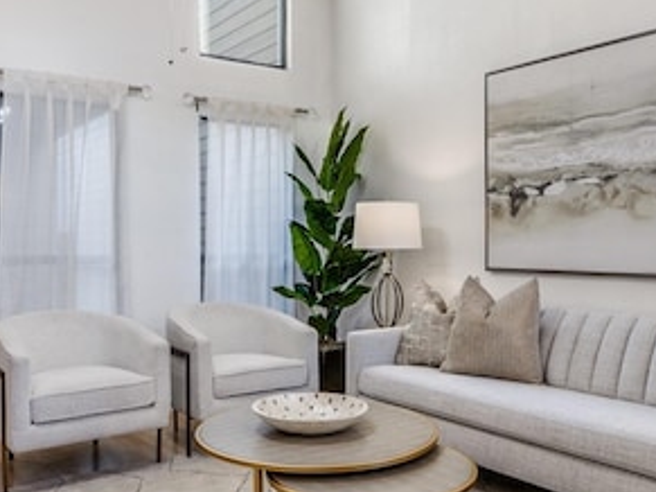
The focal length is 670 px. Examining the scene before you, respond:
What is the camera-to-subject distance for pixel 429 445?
7.64 ft

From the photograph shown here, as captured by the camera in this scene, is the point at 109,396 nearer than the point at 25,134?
Yes

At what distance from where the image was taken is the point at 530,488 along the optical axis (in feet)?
10.7

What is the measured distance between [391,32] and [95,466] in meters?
3.45

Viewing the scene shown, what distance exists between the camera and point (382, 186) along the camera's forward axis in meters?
5.02

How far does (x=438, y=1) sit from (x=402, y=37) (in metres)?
0.42

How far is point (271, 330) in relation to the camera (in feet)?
14.3

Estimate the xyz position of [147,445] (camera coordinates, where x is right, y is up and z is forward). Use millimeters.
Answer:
(-1043, -1154, 3984)

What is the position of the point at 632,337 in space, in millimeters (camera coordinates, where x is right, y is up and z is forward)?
(1421, -422, 3137)

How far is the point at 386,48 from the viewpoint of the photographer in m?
4.95

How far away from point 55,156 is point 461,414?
288cm

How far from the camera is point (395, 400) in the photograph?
352cm

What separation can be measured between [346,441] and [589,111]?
7.32ft

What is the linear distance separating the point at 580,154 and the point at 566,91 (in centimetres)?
36

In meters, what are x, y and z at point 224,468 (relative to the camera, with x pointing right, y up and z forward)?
(-0.53, -1.14, 3.54)

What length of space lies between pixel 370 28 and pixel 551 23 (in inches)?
66.7

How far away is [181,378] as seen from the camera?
393cm

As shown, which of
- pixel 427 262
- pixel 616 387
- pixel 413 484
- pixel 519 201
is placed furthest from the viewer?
pixel 427 262

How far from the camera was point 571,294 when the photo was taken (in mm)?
3678

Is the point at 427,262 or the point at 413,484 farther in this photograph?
the point at 427,262

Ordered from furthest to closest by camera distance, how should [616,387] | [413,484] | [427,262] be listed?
[427,262] → [616,387] → [413,484]

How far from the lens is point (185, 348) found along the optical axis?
12.7 ft

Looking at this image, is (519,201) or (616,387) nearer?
(616,387)
